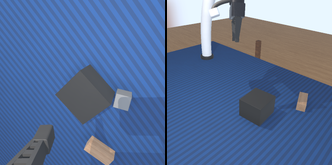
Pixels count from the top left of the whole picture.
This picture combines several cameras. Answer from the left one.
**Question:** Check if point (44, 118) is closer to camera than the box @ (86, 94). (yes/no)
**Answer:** no

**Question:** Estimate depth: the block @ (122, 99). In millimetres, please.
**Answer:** about 338 millimetres

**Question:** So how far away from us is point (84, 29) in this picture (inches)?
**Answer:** about 14.1 inches

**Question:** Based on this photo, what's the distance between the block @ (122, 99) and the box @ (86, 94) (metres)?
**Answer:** about 0.097 metres

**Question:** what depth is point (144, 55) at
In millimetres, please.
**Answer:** about 325 millimetres

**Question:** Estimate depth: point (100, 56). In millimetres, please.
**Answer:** about 366 millimetres

